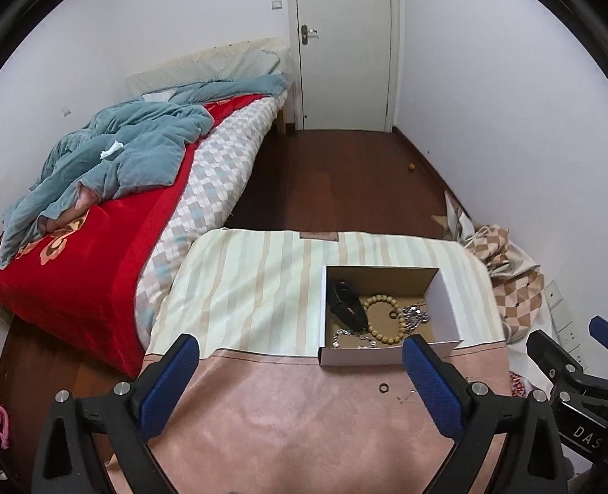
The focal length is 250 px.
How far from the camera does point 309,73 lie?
69.55 inches

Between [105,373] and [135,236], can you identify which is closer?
[135,236]

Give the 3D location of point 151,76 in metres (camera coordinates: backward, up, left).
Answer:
(-1.543, 1.600, 1.370)

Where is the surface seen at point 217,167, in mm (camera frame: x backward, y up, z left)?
(-670, 236, 250)

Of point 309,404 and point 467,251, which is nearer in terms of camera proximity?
point 309,404

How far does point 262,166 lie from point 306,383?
1.56 metres

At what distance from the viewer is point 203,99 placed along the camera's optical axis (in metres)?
1.45

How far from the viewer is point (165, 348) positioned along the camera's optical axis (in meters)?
0.31

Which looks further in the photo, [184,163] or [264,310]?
[184,163]

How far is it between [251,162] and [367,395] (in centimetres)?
74.6

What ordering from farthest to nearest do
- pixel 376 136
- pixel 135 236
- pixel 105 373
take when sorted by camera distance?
pixel 376 136, pixel 105 373, pixel 135 236

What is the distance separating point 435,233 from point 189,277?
113.9 centimetres

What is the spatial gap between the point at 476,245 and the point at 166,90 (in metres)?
2.48

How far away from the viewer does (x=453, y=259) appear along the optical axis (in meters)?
0.41

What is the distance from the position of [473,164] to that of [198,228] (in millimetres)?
1285

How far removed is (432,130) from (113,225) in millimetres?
1794

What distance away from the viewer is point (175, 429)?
224 millimetres

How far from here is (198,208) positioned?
1.765ft

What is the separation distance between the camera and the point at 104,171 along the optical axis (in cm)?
54.1

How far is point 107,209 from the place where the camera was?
1.668 feet

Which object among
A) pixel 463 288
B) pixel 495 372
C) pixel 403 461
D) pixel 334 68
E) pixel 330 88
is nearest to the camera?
pixel 403 461

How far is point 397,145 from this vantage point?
6.292 ft

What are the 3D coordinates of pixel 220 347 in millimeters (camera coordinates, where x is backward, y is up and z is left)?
(-305, -137, 115)
